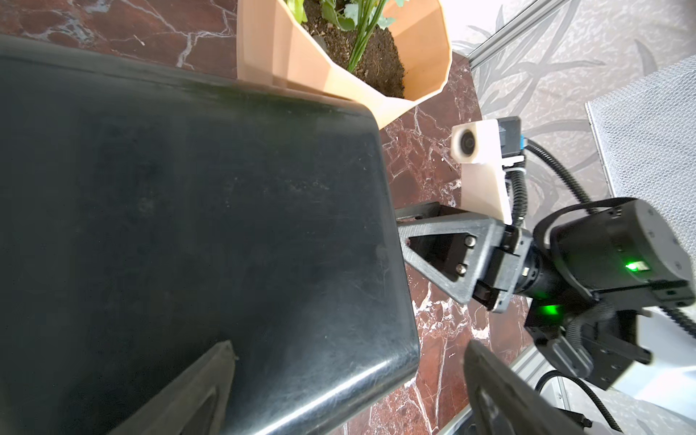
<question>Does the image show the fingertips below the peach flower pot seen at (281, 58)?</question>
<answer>Yes</answer>
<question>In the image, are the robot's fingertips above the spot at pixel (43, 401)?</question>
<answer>Yes</answer>
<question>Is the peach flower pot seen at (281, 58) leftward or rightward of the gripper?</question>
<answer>Left</answer>
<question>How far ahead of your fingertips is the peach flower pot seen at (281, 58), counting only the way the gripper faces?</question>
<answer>~15.1 cm</answer>
